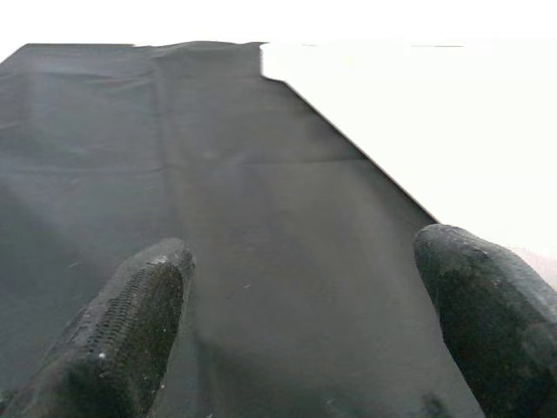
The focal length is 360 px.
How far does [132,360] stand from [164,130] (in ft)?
0.899

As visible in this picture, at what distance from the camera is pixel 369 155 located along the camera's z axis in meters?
0.269

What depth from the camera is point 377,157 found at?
264 mm

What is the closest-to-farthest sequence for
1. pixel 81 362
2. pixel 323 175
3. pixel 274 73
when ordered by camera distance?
1. pixel 81 362
2. pixel 323 175
3. pixel 274 73

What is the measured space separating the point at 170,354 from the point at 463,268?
0.237 feet

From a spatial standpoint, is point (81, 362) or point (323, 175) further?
point (323, 175)

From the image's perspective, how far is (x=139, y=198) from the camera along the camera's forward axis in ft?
0.784

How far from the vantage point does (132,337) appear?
63 mm

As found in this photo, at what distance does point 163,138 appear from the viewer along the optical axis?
11.78 inches

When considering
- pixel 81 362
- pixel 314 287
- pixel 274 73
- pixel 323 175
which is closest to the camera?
pixel 81 362

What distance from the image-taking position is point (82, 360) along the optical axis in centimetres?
5.9

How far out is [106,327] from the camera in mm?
62

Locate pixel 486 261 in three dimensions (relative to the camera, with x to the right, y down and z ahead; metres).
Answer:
(0.042, 0.011, 0.072)

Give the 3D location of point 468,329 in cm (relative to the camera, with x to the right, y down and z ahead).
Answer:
(4.0, 2.6, 7.5)

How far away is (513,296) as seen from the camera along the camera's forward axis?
6.3 cm

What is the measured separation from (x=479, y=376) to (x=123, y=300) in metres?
0.072

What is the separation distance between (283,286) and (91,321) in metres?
0.136

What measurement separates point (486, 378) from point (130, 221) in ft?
0.675

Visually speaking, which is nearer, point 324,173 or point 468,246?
point 468,246

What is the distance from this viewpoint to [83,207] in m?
0.227

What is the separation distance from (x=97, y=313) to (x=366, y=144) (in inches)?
9.63

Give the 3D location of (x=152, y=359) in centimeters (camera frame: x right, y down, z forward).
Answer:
(-2.6, 3.0, 7.0)

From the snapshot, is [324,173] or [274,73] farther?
[274,73]
